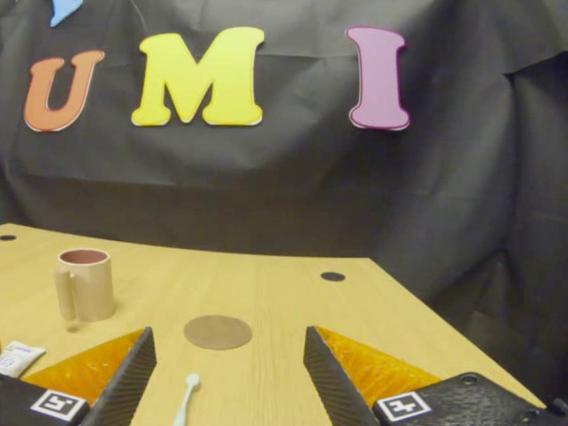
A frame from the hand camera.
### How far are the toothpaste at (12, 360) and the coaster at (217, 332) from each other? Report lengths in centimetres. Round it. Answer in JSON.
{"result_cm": 27}

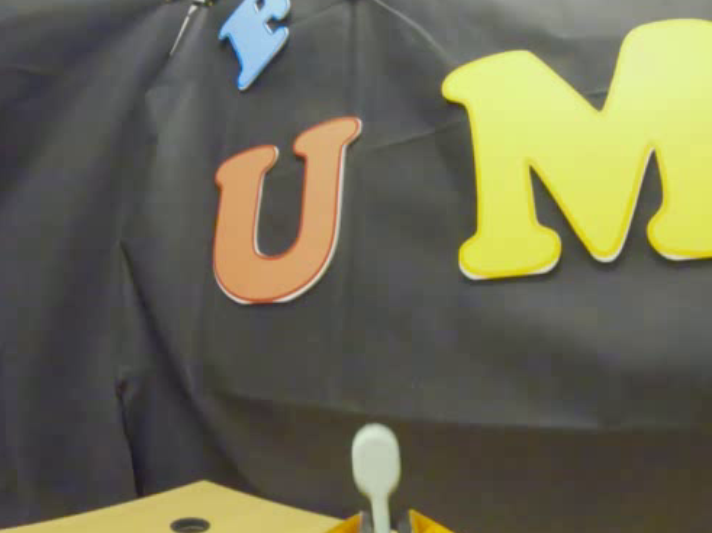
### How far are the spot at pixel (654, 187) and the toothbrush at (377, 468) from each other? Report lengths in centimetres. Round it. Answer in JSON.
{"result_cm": 41}

